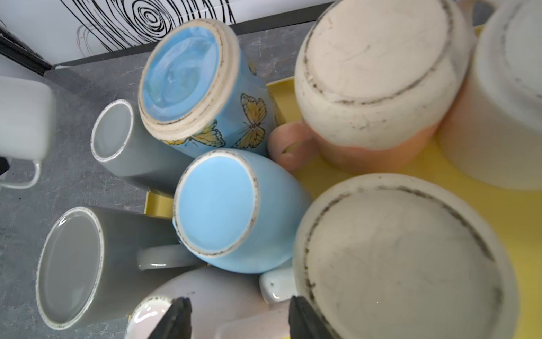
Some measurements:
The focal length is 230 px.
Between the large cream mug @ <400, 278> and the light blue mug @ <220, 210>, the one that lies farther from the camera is the light blue mug.
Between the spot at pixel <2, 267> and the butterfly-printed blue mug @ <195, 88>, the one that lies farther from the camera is the spot at pixel <2, 267>.
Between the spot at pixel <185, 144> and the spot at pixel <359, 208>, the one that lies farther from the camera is the spot at pixel <185, 144>.
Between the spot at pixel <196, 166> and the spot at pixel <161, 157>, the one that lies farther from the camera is the spot at pixel <161, 157>.
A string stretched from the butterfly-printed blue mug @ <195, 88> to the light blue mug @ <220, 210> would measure 7.1 cm.
